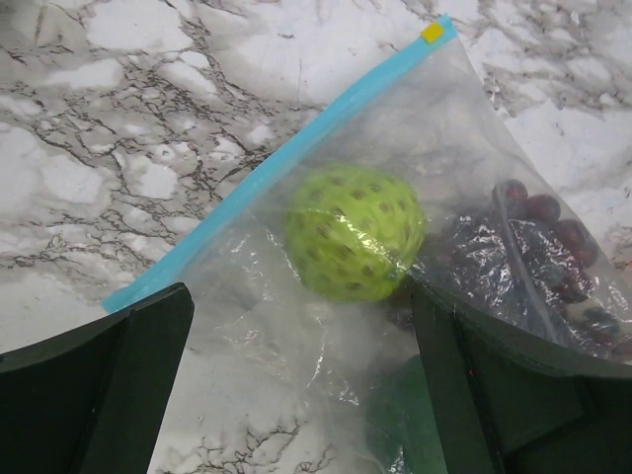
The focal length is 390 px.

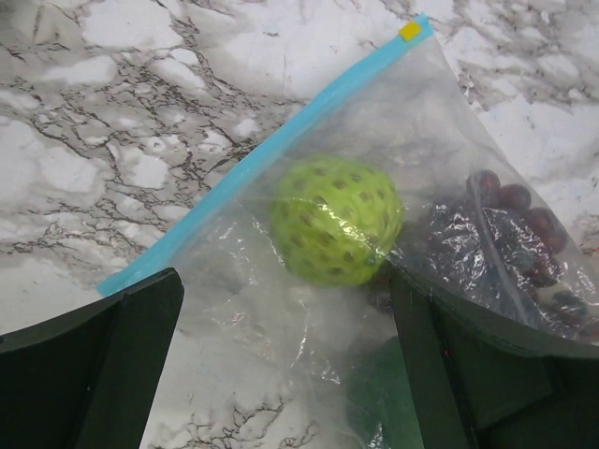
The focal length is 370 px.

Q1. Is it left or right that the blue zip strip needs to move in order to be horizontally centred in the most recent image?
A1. right

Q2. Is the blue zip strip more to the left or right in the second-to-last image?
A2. left

